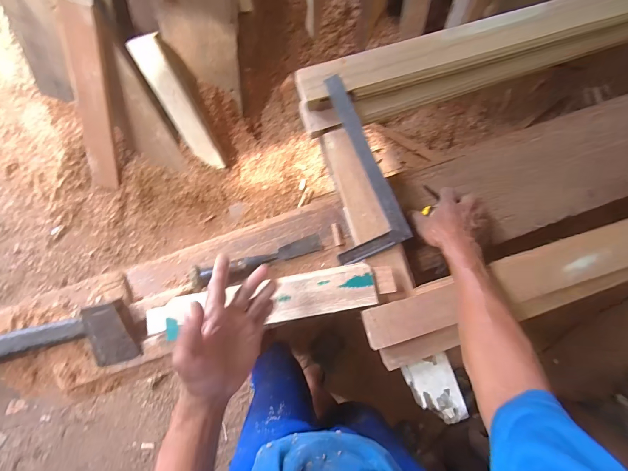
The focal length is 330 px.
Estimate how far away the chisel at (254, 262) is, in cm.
60.4
